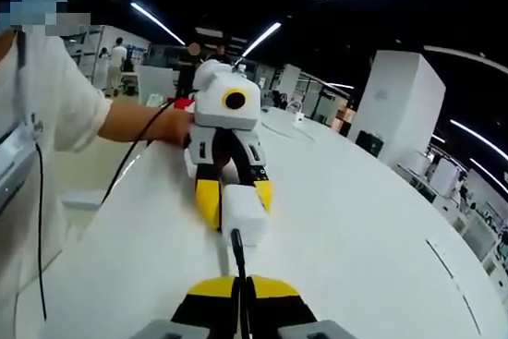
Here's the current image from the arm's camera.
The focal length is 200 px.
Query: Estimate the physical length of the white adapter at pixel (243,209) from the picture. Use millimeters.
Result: Probably 54 mm.
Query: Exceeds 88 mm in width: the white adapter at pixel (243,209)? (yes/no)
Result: No.
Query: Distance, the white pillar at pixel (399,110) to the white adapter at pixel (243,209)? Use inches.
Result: I get 121.8 in.
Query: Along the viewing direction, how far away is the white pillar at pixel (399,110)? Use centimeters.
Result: Depth: 192.6 cm.
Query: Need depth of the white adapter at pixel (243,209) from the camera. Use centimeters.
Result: Approximately 16.0 cm.
